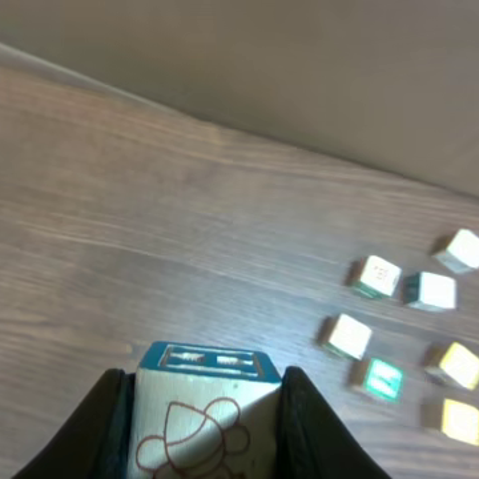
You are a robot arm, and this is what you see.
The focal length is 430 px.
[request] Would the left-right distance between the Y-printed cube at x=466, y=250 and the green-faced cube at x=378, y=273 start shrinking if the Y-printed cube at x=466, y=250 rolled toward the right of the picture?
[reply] no
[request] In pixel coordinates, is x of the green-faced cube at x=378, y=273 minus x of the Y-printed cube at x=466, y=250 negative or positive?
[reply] negative
